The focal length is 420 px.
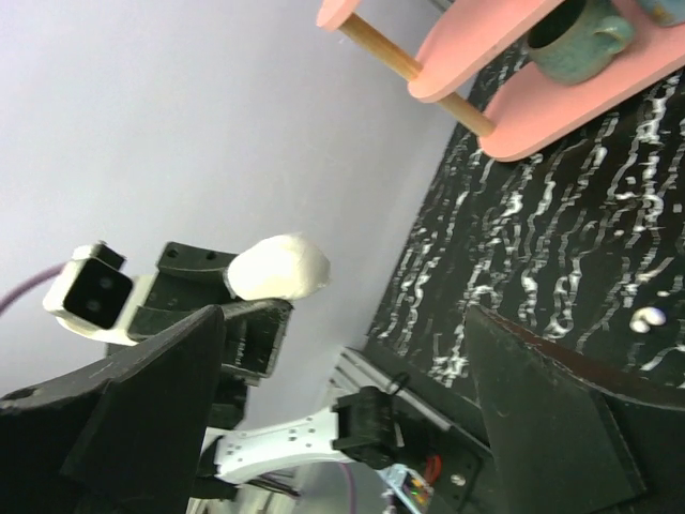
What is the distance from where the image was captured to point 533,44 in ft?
1.831

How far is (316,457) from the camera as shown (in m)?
0.538

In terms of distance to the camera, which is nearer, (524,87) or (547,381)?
(547,381)

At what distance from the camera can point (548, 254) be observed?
54.9 centimetres

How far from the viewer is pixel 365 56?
31.25 inches

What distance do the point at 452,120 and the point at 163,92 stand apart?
1.810 ft

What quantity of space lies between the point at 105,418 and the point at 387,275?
2.606 ft

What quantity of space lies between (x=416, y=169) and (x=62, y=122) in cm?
62.3

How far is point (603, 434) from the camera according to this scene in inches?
2.68

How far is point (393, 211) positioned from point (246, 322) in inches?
25.70

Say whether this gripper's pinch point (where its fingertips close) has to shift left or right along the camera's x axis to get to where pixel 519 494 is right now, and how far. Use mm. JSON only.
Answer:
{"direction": "right", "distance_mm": 44}

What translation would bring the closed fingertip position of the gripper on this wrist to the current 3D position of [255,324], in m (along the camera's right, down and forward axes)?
(-0.053, 0.018, 0.101)

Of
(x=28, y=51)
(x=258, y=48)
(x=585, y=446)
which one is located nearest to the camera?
(x=585, y=446)

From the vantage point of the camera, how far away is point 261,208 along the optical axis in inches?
29.89

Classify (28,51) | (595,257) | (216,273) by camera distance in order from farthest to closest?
(28,51)
(595,257)
(216,273)

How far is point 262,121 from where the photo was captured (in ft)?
2.412

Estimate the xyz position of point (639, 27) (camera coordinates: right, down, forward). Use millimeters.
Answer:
(369, -295, 523)

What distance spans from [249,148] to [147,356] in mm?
684

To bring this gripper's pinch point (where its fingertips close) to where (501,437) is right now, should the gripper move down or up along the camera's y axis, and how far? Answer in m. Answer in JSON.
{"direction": "down", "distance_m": 0.029}

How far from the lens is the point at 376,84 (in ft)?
2.659

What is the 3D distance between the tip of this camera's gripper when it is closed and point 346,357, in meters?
0.727

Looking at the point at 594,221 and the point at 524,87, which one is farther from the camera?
the point at 524,87

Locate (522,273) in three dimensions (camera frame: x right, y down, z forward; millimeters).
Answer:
(240, 16, 570)

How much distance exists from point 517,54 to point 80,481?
896 mm

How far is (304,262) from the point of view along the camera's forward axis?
0.210m

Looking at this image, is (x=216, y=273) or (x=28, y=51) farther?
(x=28, y=51)

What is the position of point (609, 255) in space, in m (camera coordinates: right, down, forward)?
(0.302, -0.007, 0.478)
